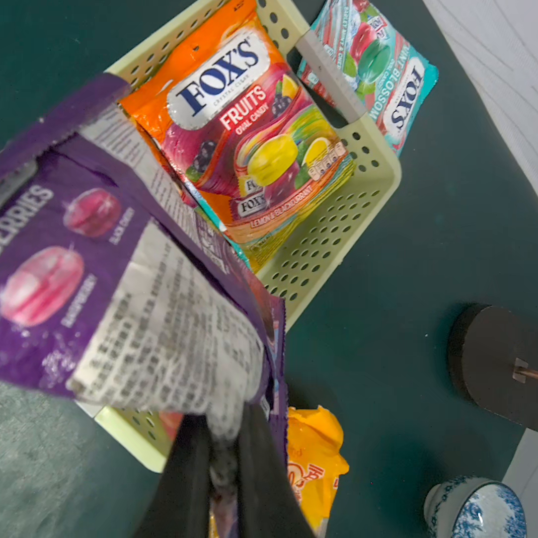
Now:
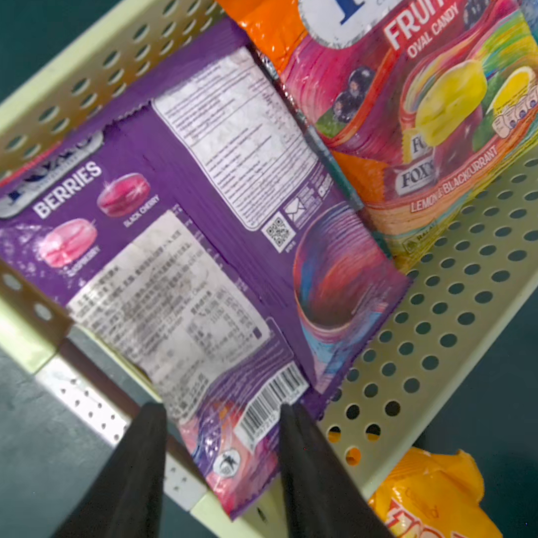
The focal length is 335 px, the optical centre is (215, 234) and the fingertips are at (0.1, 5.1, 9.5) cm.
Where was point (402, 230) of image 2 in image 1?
[248, 240]
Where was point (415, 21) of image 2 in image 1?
[239, 113]
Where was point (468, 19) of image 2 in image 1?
[276, 111]
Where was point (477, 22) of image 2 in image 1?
[283, 113]
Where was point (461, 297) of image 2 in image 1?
[294, 284]
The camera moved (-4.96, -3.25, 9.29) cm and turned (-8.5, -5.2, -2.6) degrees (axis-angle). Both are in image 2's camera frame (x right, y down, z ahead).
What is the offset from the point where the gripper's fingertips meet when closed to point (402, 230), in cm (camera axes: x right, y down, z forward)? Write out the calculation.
Match in image 1: (248, 240)
Lens distortion: small
Without the rotation = (248, 240) rotated by (8.5, 5.2, 2.6) degrees = (280, 192)
Parallax in x = 280 - 402 = -122 px
Pixels from centre = 280 - 215 = 65 px
Depth = (focal length * move right - pixels from centre * move ahead) / parallax = (335 * (-4.96) - 65 * 9.29) / (-122) = (-1661.6 - 603.85) / (-122) = -2265.45 / (-122) = 18.6 cm
Right of the camera = (x - centre x) * depth / focal length = (402 - 215) * 18.6 / 335 = 10.4 cm
Down from the camera = (y - centre y) * depth / focal length = (230 - 234) * 18.6 / 335 = -0.2 cm
From the fingertips = (right, down, depth) - fingertips = (10.4, -0.2, 18.6) - (0.1, 5.1, 9.5) = (10.3, -5.3, 9.1) cm
If I closed now, would that point be between the fingertips? no
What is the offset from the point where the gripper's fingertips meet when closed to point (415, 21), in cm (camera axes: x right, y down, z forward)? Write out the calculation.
Match in image 1: (239, 113)
Lens distortion: small
Without the rotation = (239, 113) rotated by (8.5, 5.2, 2.6) degrees = (280, 53)
Parallax in x = 280 - 415 = -135 px
Pixels from centre = 280 - 215 = 65 px
Depth = (focal length * move right - pixels from centre * move ahead) / parallax = (335 * (-4.96) - 65 * 9.29) / (-135) = (-1661.6 - 603.85) / (-135) = -2265.45 / (-135) = 16.8 cm
Right of the camera ~ 10.1 cm
Down from the camera ~ -10.0 cm
From the fingertips = (right, down, depth) - fingertips = (10.1, -10.0, 16.8) - (0.1, 5.1, 9.5) = (10.0, -15.1, 7.3) cm
If I closed now, would that point be between the fingertips? no
